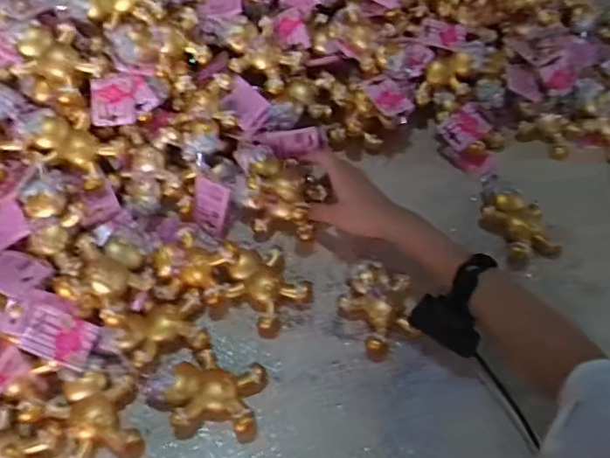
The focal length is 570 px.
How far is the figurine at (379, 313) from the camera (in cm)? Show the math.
Edge pixels: (363, 260), (414, 335)
True size ~ 9.7 cm
Size in the image = sqrt((414 - 363)**2 + (335 - 260)**2) = 91 px
Depth = focal length * true size / size in the image = 570 * 9.7 / 91 = 60.8 cm
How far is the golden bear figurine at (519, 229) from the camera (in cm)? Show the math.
Edge pixels: (491, 189), (544, 257)
True size ~ 10.2 cm
Size in the image = sqrt((544 - 491)**2 + (257 - 189)**2) = 86 px
Depth = focal length * true size / size in the image = 570 * 10.2 / 86 = 67.6 cm
